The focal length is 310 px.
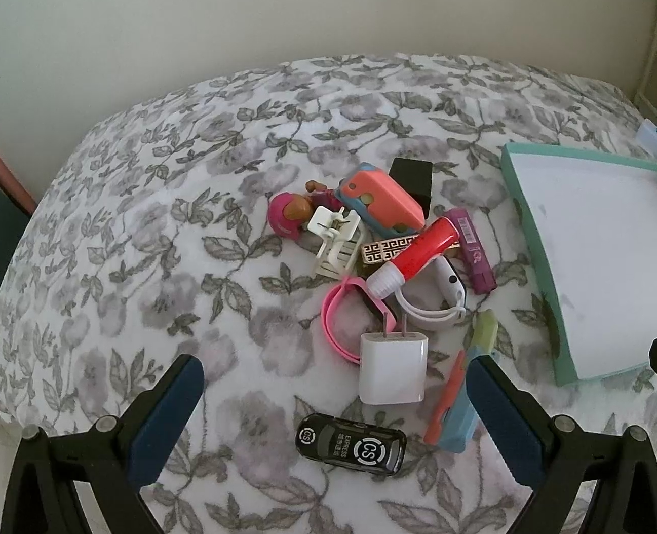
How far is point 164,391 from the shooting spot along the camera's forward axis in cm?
7.8

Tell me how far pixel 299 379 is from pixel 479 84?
17.95 inches

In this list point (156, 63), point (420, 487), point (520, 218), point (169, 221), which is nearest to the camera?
point (420, 487)

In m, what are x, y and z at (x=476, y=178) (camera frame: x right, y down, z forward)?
(0.149, -0.090, 0.281)

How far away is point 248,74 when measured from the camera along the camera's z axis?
497 millimetres

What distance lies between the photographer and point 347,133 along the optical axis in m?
0.34

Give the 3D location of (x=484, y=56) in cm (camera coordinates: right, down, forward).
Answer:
(28.6, -39.1, 42.8)

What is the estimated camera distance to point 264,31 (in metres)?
0.45

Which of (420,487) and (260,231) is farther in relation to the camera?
(260,231)

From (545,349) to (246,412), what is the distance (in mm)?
234

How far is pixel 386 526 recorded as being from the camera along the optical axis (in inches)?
5.99

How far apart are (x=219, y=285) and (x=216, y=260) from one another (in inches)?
1.16

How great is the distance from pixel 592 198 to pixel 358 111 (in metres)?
0.30

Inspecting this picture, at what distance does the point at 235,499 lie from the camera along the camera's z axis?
0.573 feet

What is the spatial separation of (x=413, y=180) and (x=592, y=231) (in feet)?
0.64

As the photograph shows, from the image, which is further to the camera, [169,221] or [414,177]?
[169,221]

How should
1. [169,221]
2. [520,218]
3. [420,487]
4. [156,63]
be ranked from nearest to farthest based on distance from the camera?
1. [420,487]
2. [520,218]
3. [169,221]
4. [156,63]

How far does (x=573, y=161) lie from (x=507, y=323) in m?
0.22

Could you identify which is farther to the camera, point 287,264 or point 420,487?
point 287,264

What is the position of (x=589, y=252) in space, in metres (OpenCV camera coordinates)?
(0.244, -0.014, 0.215)

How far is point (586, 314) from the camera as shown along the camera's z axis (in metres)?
0.19

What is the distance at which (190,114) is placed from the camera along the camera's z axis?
46.2 centimetres

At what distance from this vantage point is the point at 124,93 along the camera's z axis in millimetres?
557
